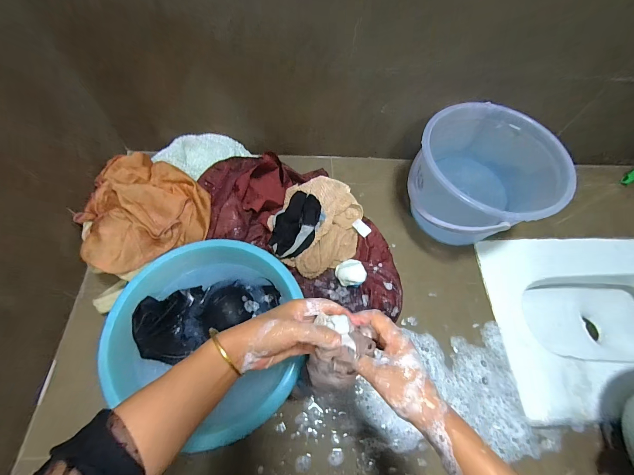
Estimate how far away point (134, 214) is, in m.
0.591
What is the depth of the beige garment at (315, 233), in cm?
71.8
